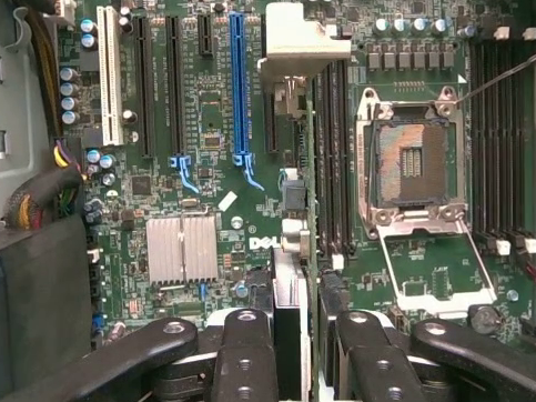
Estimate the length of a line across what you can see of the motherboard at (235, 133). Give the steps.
True size ≈ 27.5 cm
Opposite edges: (66, 135), (474, 131)
Size in pixels = sqrt((474 - 66)^2 + (135 - 131)^2) = 408 px
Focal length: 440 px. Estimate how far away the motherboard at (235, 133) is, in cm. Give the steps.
Depth = focal length * true size / size in pixels = 440 * 27.5 / 408 = 29.7 cm
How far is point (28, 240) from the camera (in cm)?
19.6
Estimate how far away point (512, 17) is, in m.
0.299
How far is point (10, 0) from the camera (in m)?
0.237
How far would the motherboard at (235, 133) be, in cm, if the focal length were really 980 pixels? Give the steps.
Depth = focal length * true size / size in pixels = 980 * 27.5 / 408 = 66.1 cm
